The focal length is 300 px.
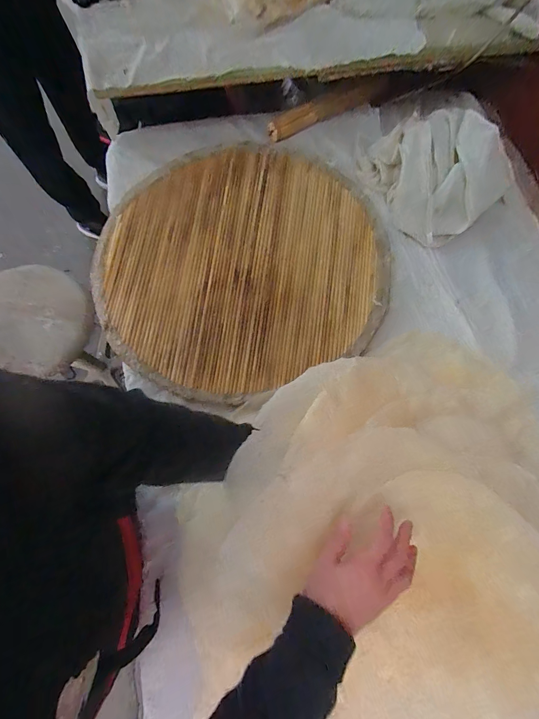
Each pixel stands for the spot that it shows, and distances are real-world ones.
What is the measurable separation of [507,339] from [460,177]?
0.35m

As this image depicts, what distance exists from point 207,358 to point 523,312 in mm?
678

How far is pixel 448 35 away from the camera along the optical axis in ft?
2.21

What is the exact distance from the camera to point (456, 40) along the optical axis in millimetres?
676

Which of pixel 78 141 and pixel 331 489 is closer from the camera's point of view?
pixel 331 489

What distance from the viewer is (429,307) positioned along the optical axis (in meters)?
0.66

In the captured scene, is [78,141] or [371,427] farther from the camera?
[78,141]

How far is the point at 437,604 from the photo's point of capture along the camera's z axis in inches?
15.17

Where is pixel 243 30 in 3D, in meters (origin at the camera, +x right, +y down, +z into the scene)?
(-0.054, -0.667, 0.632)

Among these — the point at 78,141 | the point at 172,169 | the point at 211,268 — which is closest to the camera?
the point at 211,268

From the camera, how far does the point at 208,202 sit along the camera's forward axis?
71.6 centimetres

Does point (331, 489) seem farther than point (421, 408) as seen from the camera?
No

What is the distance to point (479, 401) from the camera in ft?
1.74

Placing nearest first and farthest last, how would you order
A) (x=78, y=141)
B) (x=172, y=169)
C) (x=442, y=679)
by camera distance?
1. (x=442, y=679)
2. (x=172, y=169)
3. (x=78, y=141)

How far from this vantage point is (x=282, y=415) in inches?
14.91

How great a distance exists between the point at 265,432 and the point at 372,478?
16.4 cm

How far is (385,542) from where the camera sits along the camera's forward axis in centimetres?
32.8

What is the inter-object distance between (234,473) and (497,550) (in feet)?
1.19

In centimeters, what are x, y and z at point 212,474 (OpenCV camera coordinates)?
(-7.2, 14.7, 37.8)

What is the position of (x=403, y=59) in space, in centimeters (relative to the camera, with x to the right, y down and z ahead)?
(28.0, -62.1, 65.1)

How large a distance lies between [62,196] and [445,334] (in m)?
1.62

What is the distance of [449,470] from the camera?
430 millimetres

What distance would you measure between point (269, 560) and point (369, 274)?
0.56 m
